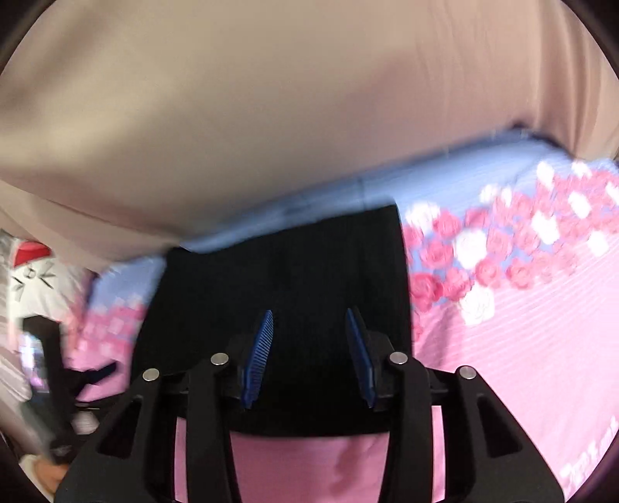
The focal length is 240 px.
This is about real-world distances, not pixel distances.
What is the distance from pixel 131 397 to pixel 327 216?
255mm

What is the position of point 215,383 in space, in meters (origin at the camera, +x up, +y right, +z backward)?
(-0.041, -0.029, -0.062)

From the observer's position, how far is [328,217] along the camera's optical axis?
0.899 feet

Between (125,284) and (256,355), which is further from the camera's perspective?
(125,284)

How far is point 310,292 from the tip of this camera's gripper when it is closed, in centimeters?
7.6

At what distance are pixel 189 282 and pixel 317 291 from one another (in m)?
0.177

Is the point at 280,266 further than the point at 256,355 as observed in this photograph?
Yes

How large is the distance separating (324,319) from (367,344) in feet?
0.354

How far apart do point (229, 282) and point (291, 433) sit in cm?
16.9

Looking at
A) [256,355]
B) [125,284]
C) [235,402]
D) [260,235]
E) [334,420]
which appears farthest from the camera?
[125,284]

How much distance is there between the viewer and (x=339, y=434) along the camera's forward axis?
0.451 ft

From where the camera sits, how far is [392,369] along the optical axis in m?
0.068

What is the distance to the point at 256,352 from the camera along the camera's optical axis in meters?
0.082

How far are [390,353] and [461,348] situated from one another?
13.8 centimetres

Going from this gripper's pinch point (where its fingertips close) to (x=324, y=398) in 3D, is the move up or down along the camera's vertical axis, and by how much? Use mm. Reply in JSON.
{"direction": "down", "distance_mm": 72}

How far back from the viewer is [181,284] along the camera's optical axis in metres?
0.282

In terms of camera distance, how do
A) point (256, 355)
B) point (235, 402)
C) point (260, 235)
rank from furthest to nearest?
point (260, 235), point (256, 355), point (235, 402)

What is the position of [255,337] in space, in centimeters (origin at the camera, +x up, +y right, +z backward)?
(-3.4, -2.2, -8.9)

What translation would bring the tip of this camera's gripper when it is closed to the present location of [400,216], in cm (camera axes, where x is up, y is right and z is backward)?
(7.5, 9.9, -11.6)

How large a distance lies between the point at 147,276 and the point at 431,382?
47.4 centimetres

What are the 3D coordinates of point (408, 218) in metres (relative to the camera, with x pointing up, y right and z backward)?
(0.035, 0.107, -0.240)

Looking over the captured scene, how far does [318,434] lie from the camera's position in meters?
0.139

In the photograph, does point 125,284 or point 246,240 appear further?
point 125,284

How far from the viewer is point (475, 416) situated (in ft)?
0.137

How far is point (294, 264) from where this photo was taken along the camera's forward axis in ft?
0.746

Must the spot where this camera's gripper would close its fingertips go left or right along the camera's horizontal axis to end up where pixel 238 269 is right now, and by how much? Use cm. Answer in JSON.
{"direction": "left", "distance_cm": 8.1}

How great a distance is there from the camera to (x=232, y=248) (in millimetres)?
291
